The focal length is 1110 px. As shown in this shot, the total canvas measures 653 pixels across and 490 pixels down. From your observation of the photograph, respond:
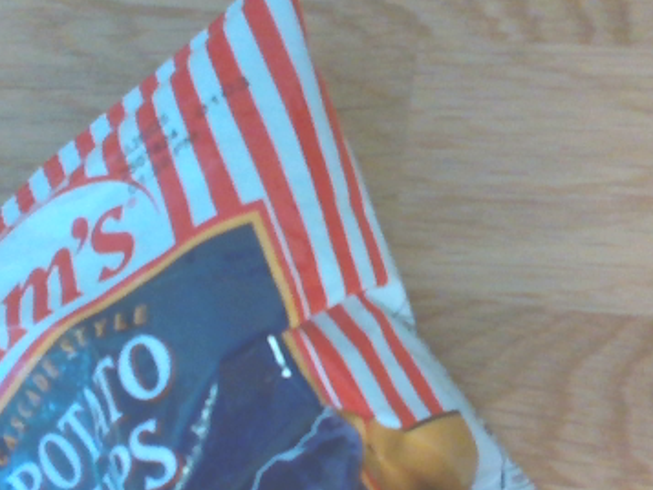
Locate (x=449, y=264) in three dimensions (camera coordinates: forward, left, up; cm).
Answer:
(21.9, -2.4, -0.4)

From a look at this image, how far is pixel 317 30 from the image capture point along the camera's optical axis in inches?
8.93

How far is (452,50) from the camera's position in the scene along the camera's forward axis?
0.22 metres

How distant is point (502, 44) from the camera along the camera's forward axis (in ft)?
0.73

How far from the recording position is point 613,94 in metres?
0.22

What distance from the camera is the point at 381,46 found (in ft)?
0.74

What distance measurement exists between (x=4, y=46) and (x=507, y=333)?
0.398ft

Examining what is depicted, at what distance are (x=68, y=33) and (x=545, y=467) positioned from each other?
0.432 feet

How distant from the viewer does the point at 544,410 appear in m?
0.21

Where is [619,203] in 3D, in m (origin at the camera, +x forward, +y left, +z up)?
(0.216, -0.056, 0.008)

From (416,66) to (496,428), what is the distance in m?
0.07

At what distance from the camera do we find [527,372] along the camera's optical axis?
0.21 metres

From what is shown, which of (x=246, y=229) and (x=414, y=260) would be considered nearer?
(x=246, y=229)

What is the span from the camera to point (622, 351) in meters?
0.21

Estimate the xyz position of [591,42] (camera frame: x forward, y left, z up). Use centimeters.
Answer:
(22.0, -5.1, 3.9)

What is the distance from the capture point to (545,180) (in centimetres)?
21.8

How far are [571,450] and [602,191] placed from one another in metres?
0.05

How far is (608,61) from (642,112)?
0.040 feet

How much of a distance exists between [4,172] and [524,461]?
0.401ft
